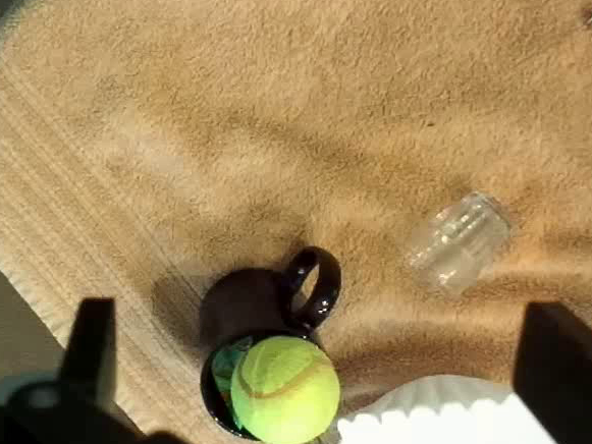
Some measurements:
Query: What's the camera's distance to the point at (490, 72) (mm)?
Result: 509 mm
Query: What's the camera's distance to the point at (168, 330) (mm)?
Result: 539 mm
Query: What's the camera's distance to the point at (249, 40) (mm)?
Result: 484 mm
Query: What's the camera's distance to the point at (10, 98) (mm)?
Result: 474 mm
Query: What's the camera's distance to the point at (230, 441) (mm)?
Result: 576 mm
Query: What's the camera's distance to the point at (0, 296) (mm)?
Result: 1326 mm
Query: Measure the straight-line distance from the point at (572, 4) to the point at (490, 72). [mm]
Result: 61 mm
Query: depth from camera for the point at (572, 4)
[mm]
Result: 503 mm
